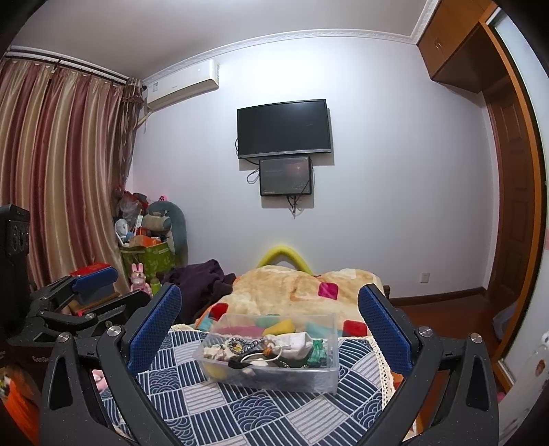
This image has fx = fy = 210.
Estimate the camera's range to the spot at (234,208). A rough figure will do.
Answer:
1.7 m
Of the spot at (406,340) and the green bin seen at (151,257), which sits deeper in the scene?
Answer:
the green bin seen at (151,257)
Can you tell how far the spot at (237,256) is from the camera? A rough figure will do.
Answer:
1.8 m
Can you estimate how far the green bin seen at (151,257) is from the spot at (234,208)? A rough figure will do.
Answer:
0.8 m
Find the distance between the spot at (264,50) and the camera. A rough figure will do.
Answer:
1.4 m
Depth of the spot at (338,168) from the viewer? A rough figure will do.
Answer:
1.5 m
